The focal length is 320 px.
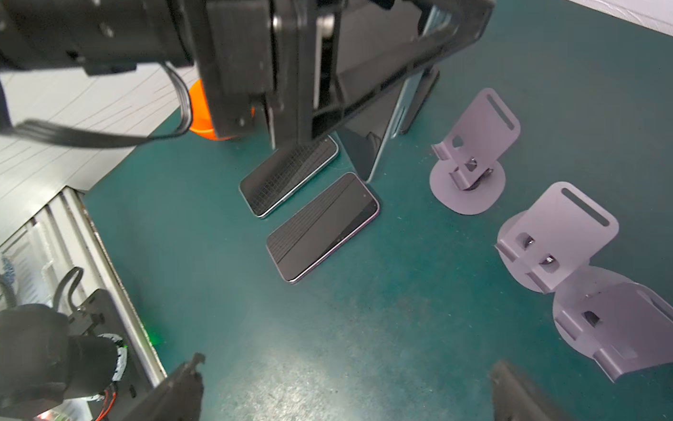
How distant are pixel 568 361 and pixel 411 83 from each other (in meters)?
0.312

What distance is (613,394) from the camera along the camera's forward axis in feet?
0.941

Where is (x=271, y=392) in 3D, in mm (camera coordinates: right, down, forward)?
(-71, 188, 369)

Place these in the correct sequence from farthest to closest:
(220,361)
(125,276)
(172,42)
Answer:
(125,276) → (220,361) → (172,42)

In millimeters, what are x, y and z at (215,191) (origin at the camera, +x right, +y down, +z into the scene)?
(-181, -29, 493)

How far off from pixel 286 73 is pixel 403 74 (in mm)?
49

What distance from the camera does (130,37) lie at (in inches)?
3.86

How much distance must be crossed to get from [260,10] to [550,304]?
1.196 feet

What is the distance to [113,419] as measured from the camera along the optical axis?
39.6cm

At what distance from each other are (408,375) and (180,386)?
0.299 m

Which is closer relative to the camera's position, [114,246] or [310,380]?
[310,380]

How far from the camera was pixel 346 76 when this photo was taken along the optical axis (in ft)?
0.377

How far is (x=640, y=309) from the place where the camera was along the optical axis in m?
0.230

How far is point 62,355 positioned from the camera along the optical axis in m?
0.337

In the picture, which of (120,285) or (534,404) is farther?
(120,285)

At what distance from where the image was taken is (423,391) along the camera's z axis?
1.078ft

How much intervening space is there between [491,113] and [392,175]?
0.499ft

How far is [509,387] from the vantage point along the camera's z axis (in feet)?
0.275

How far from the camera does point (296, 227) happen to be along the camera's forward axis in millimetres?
428

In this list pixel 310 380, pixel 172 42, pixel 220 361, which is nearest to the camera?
pixel 172 42

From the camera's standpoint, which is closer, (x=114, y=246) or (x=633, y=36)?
(x=633, y=36)

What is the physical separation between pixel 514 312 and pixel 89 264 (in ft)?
1.921

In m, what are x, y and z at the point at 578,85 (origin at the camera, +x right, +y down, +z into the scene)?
(0.310, -0.151, 0.397)
